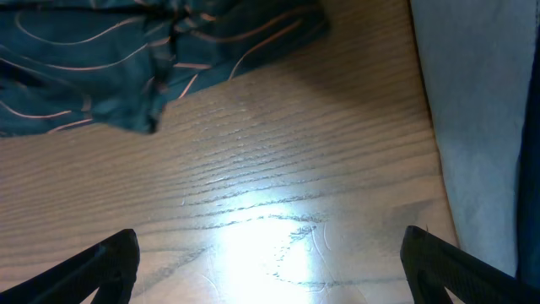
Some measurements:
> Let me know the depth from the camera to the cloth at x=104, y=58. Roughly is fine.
18 centimeters
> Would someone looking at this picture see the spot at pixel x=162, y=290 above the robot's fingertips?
no
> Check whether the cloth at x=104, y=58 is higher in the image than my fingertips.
yes
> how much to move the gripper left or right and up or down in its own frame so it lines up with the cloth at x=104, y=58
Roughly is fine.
left by 11 centimeters / up by 5 centimeters
